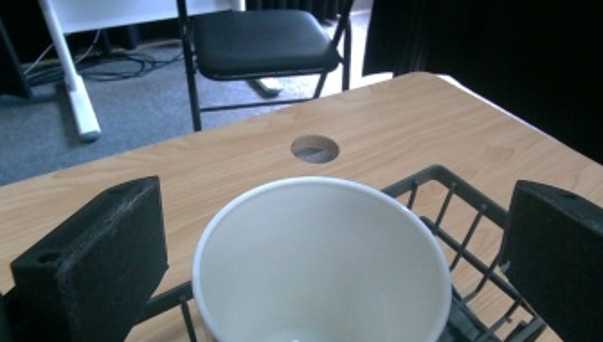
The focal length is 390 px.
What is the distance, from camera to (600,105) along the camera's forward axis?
1.06 m

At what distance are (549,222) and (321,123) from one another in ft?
1.21

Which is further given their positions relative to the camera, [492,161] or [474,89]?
[474,89]

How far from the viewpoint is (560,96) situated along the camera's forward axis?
1147 millimetres

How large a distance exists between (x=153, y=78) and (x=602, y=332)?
6.224 ft

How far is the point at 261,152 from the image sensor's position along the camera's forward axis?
0.40 m

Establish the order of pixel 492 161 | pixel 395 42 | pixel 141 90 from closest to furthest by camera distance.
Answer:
1. pixel 492 161
2. pixel 395 42
3. pixel 141 90

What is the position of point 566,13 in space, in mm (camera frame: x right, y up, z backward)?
(727, 433, -1091)

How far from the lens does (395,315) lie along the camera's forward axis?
13.5cm

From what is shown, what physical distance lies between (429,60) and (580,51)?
46.5 cm

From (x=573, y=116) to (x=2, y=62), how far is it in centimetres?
177.1

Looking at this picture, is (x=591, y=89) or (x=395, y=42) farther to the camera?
(x=395, y=42)

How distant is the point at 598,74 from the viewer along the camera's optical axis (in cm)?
105.0

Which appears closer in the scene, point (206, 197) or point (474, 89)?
point (206, 197)

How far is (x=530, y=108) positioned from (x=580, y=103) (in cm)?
14.8

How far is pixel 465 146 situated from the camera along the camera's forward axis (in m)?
0.42

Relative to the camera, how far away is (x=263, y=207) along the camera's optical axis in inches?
5.33

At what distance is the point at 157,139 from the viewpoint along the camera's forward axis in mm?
1416

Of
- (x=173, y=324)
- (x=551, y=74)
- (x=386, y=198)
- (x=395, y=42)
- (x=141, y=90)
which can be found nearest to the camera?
(x=386, y=198)

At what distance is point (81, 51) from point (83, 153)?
2.298 ft

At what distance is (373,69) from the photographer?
145.8cm

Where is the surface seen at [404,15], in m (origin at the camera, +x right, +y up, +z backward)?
(0.338, 0.512, -1.308)

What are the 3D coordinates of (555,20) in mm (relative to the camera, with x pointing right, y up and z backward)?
(717, 424, -1120)
